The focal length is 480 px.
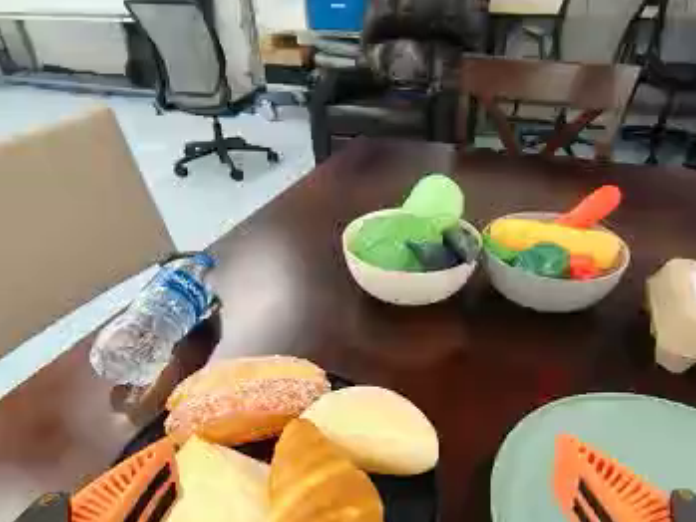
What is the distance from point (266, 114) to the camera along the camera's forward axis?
3.791 m

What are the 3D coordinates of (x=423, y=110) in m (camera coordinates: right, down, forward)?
(0.360, -0.695, 2.363)

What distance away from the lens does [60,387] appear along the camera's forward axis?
1.517 feet

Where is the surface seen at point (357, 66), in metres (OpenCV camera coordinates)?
(0.057, -1.008, 2.694)

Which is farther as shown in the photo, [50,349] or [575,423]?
[50,349]

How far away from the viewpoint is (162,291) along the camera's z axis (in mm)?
498

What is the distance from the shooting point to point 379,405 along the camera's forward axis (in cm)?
35.5

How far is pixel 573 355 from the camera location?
19.08 inches

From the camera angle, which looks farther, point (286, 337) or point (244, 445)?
point (286, 337)

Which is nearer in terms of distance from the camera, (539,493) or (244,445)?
(539,493)

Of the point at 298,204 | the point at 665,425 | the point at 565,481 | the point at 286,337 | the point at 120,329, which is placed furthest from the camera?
the point at 298,204

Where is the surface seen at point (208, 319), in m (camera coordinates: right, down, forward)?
(-0.163, 0.070, 0.556)

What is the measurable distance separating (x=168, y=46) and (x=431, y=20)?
4.521ft

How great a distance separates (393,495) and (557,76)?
1003 millimetres

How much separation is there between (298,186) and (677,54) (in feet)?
9.550

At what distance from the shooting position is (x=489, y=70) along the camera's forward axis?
3.733 feet

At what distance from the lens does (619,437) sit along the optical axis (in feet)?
1.236

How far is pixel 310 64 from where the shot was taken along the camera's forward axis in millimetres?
3625

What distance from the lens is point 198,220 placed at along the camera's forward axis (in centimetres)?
236.2

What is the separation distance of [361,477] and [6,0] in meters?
5.275

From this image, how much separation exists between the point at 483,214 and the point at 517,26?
3089mm

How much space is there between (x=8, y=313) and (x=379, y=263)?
0.559 metres

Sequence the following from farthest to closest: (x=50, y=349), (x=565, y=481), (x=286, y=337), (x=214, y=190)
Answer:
(x=214, y=190) → (x=50, y=349) → (x=286, y=337) → (x=565, y=481)
